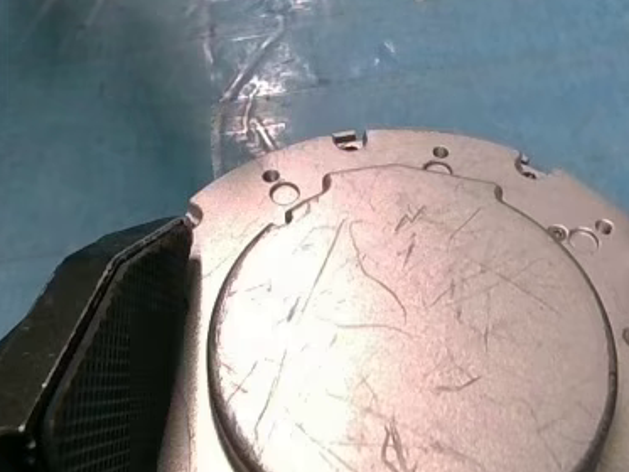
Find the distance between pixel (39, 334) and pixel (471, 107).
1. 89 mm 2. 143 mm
2.

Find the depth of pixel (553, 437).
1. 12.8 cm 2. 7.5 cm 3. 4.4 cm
2.

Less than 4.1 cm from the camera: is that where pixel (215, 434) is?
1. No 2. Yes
1.

